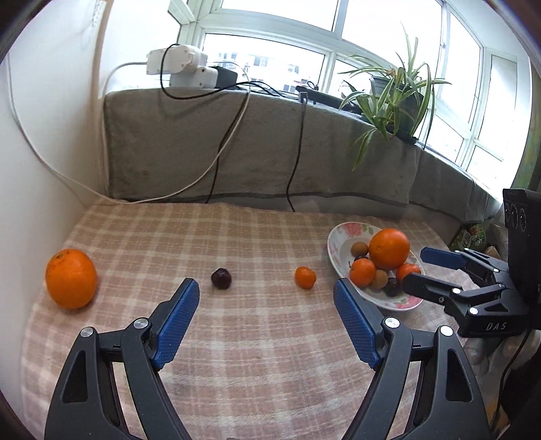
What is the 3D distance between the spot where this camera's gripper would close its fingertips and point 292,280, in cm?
13.8

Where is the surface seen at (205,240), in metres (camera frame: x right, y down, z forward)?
(-0.087, 0.022, 0.286)

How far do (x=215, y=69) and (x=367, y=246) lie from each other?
0.378m

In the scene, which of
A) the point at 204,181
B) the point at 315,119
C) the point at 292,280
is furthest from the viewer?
the point at 204,181

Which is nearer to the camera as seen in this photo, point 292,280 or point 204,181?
point 292,280

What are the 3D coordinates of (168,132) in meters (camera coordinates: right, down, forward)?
(-0.160, -0.150, 0.287)

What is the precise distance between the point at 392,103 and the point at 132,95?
1.326ft

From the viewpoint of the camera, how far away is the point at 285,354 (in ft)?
0.578

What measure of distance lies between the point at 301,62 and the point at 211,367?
1243mm

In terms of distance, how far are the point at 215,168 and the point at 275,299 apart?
23.6 centimetres

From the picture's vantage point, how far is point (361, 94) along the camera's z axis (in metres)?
0.234

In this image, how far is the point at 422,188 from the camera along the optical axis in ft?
1.405

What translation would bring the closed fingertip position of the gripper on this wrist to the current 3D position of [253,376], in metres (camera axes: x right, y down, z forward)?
(-0.011, 0.103, 0.022)

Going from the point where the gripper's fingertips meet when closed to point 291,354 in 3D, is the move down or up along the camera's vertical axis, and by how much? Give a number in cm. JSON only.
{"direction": "down", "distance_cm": 9.4}

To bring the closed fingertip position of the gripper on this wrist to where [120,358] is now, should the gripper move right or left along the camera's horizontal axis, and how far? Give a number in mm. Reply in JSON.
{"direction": "left", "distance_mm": 56}

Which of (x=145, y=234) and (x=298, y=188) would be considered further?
(x=298, y=188)

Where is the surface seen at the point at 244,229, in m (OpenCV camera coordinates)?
(-0.033, 0.007, 0.323)

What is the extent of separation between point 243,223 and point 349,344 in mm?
236

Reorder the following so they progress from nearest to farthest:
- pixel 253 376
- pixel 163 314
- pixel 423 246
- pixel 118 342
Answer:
pixel 118 342 → pixel 163 314 → pixel 253 376 → pixel 423 246

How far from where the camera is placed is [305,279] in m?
0.245

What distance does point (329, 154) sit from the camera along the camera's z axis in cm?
35.4

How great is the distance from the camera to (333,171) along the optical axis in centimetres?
37.9

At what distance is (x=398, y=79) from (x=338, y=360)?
0.426 metres

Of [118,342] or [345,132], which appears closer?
[118,342]

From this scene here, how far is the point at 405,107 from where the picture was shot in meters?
0.311

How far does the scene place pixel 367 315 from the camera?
0.258 ft

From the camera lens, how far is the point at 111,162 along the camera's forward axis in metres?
0.291
